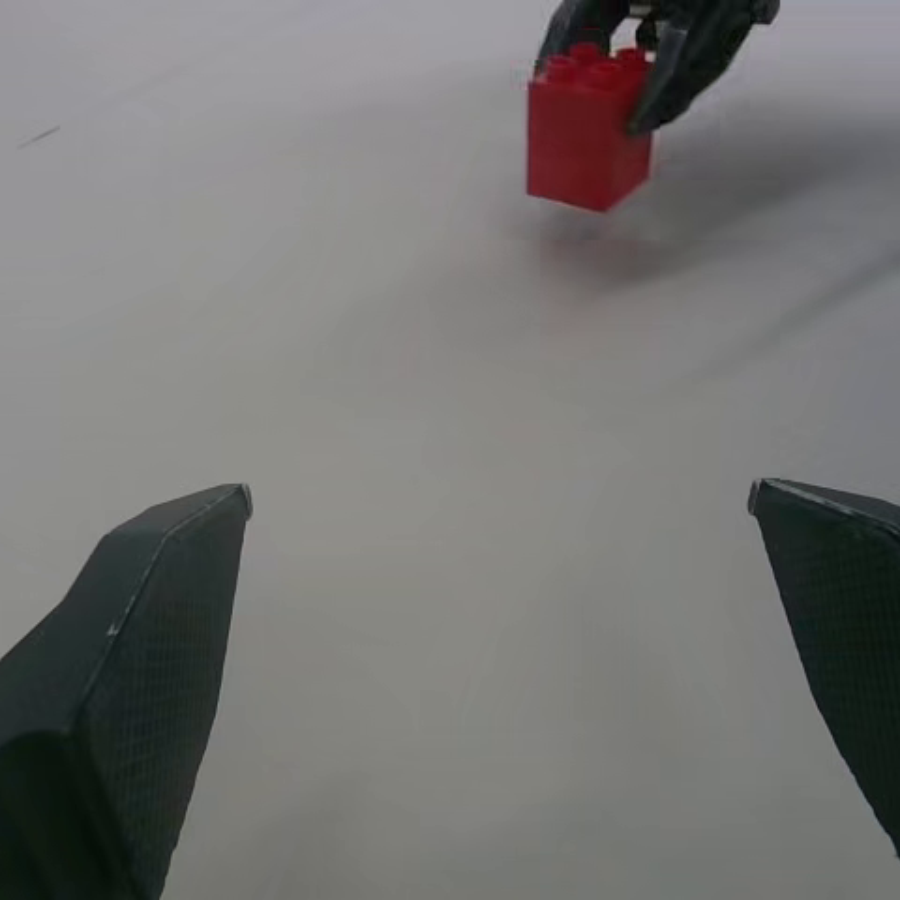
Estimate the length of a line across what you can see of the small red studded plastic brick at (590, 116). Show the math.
True size ≈ 5.2 cm
Endpoints: (588, 208), (592, 45)
Size in pixels = √((592 - 588)² + (208 - 45)²) = 163 px
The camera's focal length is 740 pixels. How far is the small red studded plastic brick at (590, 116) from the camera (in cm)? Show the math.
Depth = focal length · true size / size in pixels = 740 · 5.2 / 163 = 23.6 cm
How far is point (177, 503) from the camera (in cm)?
8.8
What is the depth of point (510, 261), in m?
0.262
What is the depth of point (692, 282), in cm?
25.0
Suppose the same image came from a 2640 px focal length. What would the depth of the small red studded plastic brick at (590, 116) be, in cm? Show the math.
Depth = focal length · true size / size in pixels = 2640 · 5.2 / 163 = 84.2 cm
